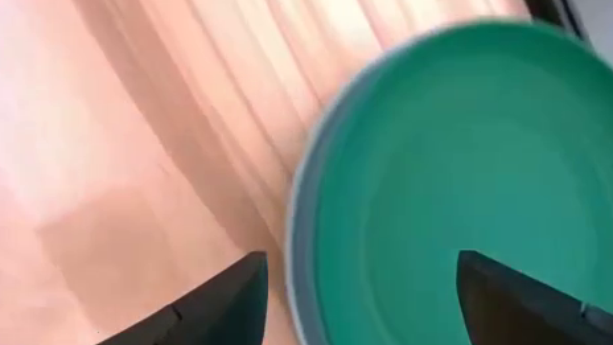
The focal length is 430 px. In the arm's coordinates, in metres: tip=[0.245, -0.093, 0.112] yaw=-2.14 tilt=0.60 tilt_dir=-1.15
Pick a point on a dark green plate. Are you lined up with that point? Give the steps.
Dark green plate: at (505, 191)
Where the gripper would land, going straight down: (266, 256)
Gap right in the image ≈ 0.136 m
Gap up in the image ≈ 0.037 m
Image right, in the arm's axes = (cos(yaw), sin(yaw)) = (cos(-2.14), sin(-2.14)) = (-0.539, -0.842)
Image up, in the arm's axes = (-sin(yaw), cos(yaw)) = (0.842, -0.539)
Move = gap right · image right + gap up · image up = 0.136 · (-0.539, -0.842) + 0.037 · (0.842, -0.539) = (-0.042, -0.134) m
Goal = tip + move = (0.245, -0.093) + (-0.042, -0.134) = (0.203, -0.227) m
Length of the move = √((-0.042)² + (-0.134)²) = 0.140 m
Lined up (within 0.02 m)? 0.140 ≥ 0.02, so no
